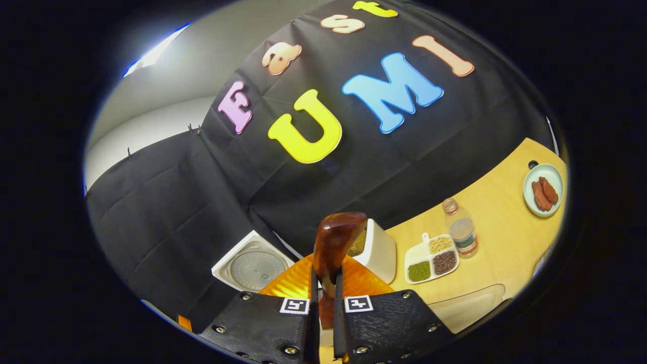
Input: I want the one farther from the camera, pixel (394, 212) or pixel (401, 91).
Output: pixel (394, 212)
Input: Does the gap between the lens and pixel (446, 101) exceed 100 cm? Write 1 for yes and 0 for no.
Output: 0
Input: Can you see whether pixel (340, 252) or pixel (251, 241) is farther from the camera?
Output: pixel (251, 241)
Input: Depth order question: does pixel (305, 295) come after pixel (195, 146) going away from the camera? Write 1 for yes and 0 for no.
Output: 0
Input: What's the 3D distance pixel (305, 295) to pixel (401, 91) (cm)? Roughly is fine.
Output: 73 cm
